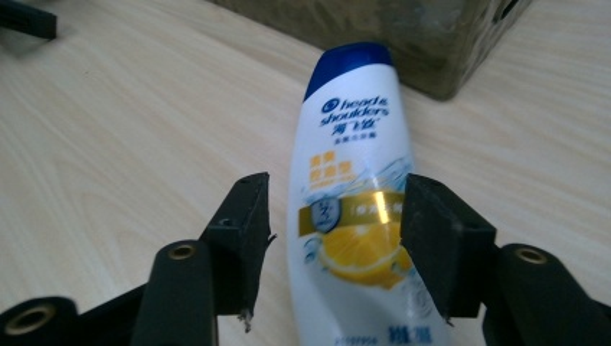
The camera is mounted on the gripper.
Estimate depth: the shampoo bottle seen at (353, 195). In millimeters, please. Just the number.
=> 129
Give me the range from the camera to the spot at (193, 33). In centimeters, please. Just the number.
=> 26.6
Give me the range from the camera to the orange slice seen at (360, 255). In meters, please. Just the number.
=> 0.117
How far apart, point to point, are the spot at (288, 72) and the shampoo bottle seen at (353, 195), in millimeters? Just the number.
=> 128
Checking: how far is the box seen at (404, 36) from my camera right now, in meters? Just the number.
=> 0.171
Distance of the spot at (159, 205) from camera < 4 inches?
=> no
